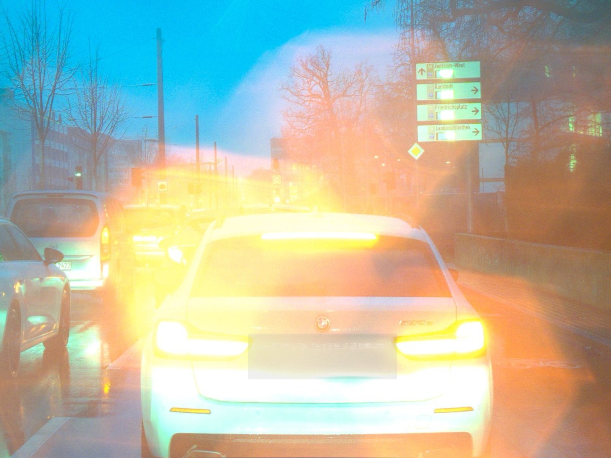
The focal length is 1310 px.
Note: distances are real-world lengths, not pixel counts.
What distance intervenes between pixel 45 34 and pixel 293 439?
1155 inches

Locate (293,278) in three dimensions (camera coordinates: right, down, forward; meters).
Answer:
(-0.06, 0.23, 6.17)

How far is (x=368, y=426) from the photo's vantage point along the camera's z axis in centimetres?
606

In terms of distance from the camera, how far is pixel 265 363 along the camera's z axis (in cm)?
614

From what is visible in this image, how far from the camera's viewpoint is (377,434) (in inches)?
239

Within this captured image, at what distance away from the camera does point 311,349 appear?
614 centimetres

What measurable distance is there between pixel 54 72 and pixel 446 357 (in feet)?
96.8

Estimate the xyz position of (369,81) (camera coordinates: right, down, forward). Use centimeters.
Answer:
(177, -403, 3602)

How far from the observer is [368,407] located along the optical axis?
6.10 meters

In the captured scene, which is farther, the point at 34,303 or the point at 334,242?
the point at 34,303

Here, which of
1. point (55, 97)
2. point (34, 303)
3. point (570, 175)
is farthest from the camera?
point (55, 97)

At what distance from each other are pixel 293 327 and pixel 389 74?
99.1 feet

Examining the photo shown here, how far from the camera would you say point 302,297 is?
20.2 ft

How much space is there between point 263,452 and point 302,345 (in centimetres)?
52

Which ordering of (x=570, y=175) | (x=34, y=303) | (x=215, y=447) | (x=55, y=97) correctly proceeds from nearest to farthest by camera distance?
1. (x=215, y=447)
2. (x=34, y=303)
3. (x=570, y=175)
4. (x=55, y=97)

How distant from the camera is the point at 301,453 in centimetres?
608

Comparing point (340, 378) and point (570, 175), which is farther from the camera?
point (570, 175)

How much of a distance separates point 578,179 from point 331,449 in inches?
947

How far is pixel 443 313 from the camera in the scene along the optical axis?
6.18 metres

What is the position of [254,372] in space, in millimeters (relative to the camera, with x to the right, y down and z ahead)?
(-240, 668, 6141)

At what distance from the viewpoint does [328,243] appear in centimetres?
633

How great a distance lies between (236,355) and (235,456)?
1.52 ft
